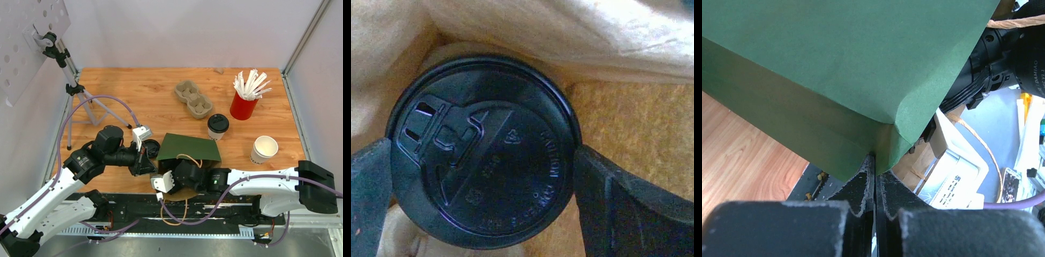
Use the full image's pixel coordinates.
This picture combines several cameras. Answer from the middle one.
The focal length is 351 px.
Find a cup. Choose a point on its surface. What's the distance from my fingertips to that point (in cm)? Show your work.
Where the fingertips would meet: pixel (482, 147), depth ≈ 14.9 cm
Cup: pixel (480, 124), depth ≈ 13.9 cm
Ahead = object depth - fingertip depth = 13.9 - 14.9 = -1.0 cm
Right of the fingertips ≈ 0.0 cm
Down from the fingertips ≈ -1.1 cm
Total distance = √(ahead² + right² + down²) = √((-1.0)² + 0.0² + (-1.1)²) = 1.5 cm
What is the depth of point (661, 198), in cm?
8.4
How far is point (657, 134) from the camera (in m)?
0.140
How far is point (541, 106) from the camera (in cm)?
13.7
